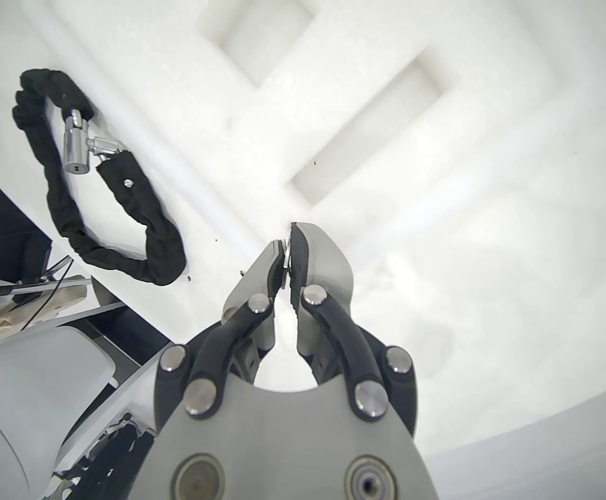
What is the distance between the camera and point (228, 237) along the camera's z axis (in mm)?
218

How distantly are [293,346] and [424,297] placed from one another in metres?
0.149

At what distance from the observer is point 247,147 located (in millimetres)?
141

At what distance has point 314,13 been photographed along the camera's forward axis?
0.105 meters

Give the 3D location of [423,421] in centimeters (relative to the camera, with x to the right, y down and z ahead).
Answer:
(15.0, 20.8, 24.3)

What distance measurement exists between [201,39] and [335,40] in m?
0.078

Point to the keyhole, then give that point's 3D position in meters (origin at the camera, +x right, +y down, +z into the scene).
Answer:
(74, 168), at (-0.183, -0.061, 0.179)

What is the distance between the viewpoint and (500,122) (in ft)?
0.323

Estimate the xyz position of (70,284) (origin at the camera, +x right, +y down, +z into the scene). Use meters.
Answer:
(-0.824, 0.162, 0.795)

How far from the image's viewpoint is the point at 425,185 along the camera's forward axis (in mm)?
120

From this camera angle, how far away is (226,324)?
7.9cm

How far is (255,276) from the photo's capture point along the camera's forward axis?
0.099 meters

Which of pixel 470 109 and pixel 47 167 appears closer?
pixel 470 109

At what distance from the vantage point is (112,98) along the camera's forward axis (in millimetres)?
191

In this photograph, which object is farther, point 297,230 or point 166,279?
point 166,279

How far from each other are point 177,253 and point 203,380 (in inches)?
7.76

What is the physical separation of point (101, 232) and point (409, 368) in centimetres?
33.9

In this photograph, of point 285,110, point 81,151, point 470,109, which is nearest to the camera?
point 470,109
